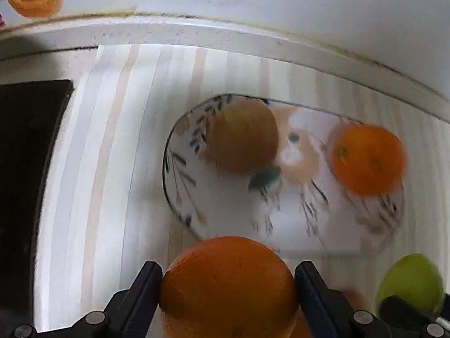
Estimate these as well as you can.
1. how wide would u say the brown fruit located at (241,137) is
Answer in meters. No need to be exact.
0.06 m.
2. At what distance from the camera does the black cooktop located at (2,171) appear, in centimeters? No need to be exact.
22 cm.
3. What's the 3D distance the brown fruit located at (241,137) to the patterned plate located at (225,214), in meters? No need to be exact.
0.07 m.
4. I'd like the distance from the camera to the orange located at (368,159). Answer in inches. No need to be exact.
9 in.
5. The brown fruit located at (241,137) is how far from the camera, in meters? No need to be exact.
0.21 m.
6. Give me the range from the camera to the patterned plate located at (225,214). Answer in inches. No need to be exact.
10 in.
